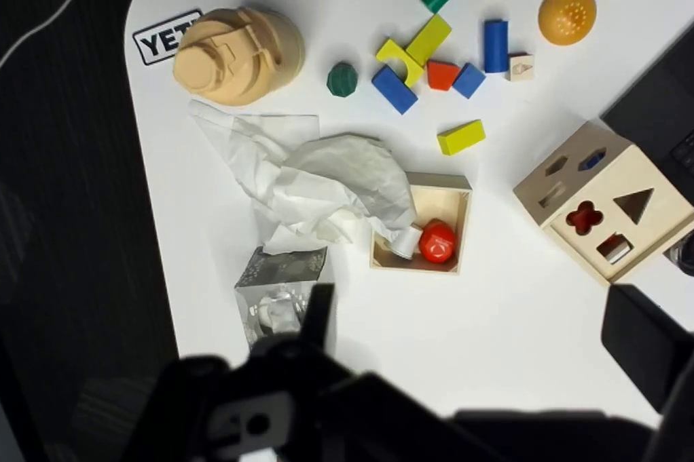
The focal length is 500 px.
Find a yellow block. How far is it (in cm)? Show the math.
Position in the image: (462, 138)
Endpoints: (440, 146), (484, 129)
Apparent size = sqrt((484 - 440)^2 + (146 - 129)^2) = 47 px
Actual size ≈ 6.4 cm
Distance from the camera = focal length * actual size / apparent size = 500 * 6.4 / 47 = 68.1 cm
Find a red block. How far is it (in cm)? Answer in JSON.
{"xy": [442, 75], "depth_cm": 63.5}
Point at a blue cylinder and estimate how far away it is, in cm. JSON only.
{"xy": [496, 46], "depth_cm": 62.5}
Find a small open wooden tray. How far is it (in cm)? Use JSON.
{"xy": [417, 263], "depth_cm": 72.6}
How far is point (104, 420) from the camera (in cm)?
193.6
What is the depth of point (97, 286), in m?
1.676
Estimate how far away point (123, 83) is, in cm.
140.1
